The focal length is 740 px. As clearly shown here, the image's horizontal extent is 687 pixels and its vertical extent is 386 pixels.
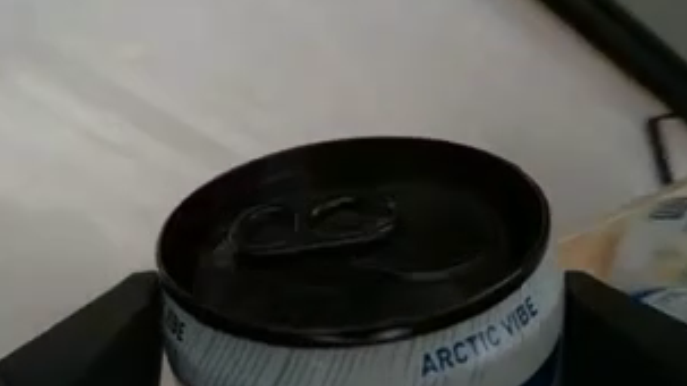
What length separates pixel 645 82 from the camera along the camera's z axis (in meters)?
0.472

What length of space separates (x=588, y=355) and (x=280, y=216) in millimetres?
45

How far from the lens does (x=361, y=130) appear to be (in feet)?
1.249

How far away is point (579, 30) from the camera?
17.70 inches

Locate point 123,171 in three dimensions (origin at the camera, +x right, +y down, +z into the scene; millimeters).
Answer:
(-99, -10, 323)

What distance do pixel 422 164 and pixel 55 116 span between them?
24.2 centimetres

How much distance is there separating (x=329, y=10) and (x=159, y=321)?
0.298 m

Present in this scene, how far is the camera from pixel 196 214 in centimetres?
10.6

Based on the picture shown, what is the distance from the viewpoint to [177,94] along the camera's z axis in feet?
1.100

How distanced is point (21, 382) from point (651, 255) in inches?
7.86

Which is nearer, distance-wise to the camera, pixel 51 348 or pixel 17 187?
pixel 51 348

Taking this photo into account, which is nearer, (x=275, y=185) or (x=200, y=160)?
(x=275, y=185)

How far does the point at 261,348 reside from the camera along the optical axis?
8.0 centimetres

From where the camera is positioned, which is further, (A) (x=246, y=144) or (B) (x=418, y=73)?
(B) (x=418, y=73)

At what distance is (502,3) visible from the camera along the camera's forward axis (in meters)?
0.425

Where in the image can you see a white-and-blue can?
[361, 325]

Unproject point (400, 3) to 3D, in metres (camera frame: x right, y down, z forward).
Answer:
(0.029, -0.101, 0.393)

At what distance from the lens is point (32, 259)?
30.4 centimetres
